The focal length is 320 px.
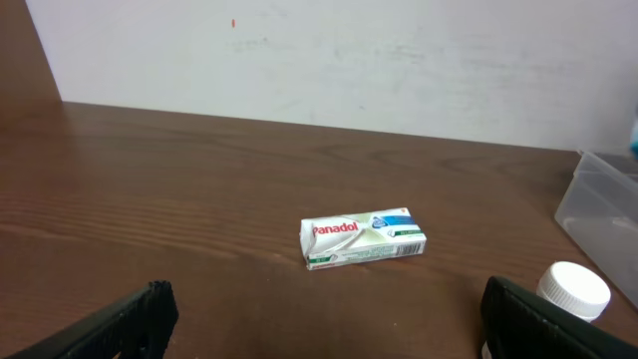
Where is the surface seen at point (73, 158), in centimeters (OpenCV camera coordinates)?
(-36.2, -3.2, 46.6)

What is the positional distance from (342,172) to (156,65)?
394 millimetres

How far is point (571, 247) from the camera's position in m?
0.371

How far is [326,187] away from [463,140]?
316 millimetres

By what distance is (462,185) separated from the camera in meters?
0.473

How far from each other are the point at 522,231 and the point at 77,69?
77.8cm

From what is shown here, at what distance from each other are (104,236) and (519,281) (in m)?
0.430

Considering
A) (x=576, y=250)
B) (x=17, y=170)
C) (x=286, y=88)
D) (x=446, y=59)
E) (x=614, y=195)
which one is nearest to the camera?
(x=614, y=195)

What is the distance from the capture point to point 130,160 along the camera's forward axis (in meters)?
0.471

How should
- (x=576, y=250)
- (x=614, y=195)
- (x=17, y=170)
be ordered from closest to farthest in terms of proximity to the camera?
(x=614, y=195), (x=576, y=250), (x=17, y=170)

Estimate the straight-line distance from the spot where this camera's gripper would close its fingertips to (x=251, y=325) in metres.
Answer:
0.197

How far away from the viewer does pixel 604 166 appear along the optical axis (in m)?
0.335

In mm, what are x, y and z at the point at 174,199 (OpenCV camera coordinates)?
(-181, 24, 398)

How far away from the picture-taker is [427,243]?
361mm

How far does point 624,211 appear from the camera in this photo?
31.2cm

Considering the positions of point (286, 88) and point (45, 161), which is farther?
point (286, 88)

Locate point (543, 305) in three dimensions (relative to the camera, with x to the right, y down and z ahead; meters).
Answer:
(0.051, 0.029, 0.073)

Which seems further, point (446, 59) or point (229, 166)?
point (446, 59)

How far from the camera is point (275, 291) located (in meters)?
0.294

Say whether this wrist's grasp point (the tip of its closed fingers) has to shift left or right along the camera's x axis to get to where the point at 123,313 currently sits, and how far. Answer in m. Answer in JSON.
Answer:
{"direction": "left", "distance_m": 0.044}

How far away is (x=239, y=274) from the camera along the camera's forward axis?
1.011 ft

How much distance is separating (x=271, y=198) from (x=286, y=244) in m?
0.085

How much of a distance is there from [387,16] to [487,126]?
0.266m

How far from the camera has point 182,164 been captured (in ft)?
1.553

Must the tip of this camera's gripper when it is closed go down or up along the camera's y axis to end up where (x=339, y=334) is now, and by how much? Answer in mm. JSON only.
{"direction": "down", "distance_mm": 92}

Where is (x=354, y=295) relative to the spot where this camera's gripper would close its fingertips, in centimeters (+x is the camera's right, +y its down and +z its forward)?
(3.1, 7.2, 20.1)
